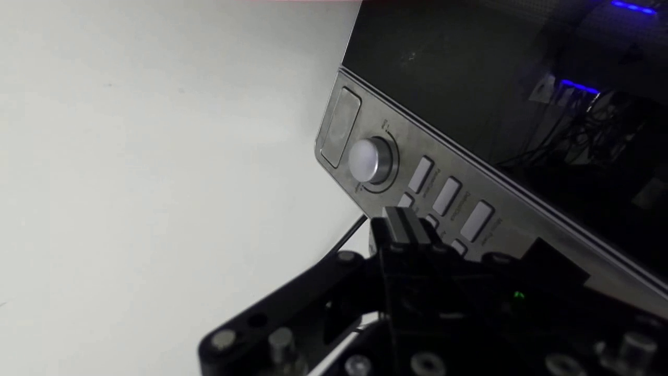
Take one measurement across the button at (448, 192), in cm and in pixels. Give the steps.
Real span ≈ 2.2 cm
Opposite edges: (437, 212), (456, 179)
Apparent span = √((456 − 437)² + (212 − 179)²) = 38 px
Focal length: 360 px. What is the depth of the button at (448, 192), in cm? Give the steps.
Depth = focal length × real span / apparent span = 360 × 2.2 / 38 = 20.8 cm
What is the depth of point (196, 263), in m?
0.341
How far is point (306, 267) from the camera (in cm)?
44.0
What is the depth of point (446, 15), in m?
0.197
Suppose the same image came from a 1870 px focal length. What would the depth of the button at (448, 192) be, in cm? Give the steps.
Depth = focal length × real span / apparent span = 1870 × 2.2 / 38 = 108.3 cm
